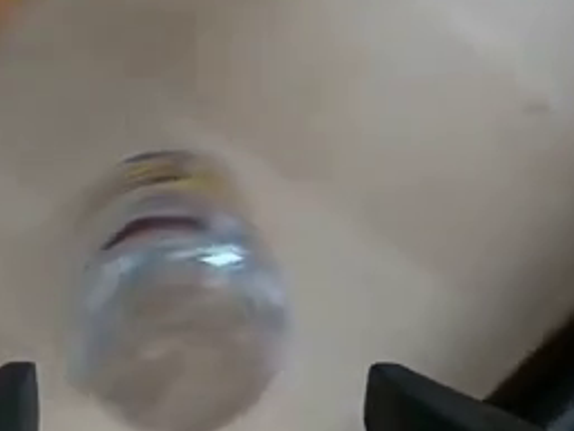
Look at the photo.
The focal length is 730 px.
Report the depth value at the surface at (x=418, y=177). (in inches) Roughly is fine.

Looks like 7 in.

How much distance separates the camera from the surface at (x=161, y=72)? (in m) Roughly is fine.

Maybe 0.16 m.

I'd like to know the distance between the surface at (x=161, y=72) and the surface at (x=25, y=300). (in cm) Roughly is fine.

Around 7 cm, point to point.

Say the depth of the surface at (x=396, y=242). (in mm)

I'd say 188 mm.

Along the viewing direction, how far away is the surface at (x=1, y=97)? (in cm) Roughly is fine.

15 cm from the camera.

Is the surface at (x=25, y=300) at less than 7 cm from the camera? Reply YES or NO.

NO

